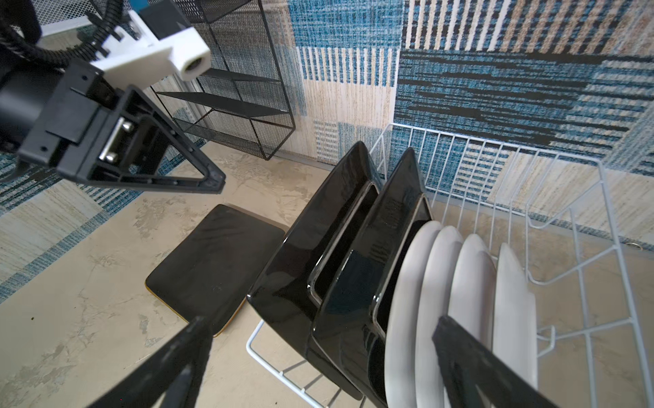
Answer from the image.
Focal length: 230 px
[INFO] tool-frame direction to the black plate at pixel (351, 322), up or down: down
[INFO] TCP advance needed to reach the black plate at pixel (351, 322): 5.6cm
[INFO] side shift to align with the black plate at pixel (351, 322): 2.0cm right
